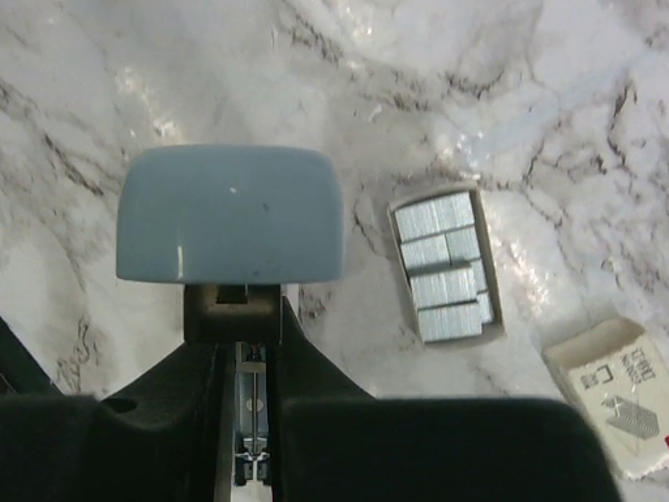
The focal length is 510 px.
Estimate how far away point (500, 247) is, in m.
0.186
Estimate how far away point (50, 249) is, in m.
0.205
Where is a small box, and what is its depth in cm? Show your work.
Position in the image: (608, 370)
Edges: (589, 330), (659, 468)
Size in pixels = √((659 - 589)² + (468 - 330)²) = 155 px
Actual size ≈ 5.5 cm
Distance = focal length · actual size / size in pixels = 510 · 5.5 / 155 = 18.1 cm
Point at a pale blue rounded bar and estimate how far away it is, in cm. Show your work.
Position in the image: (209, 214)
Edges: (118, 214), (342, 214)
Size in pixels = 342 - 118 = 224 px
Actual size ≈ 4.3 cm
Distance = focal length · actual size / size in pixels = 510 · 4.3 / 224 = 9.8 cm
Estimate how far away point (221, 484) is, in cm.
8.6
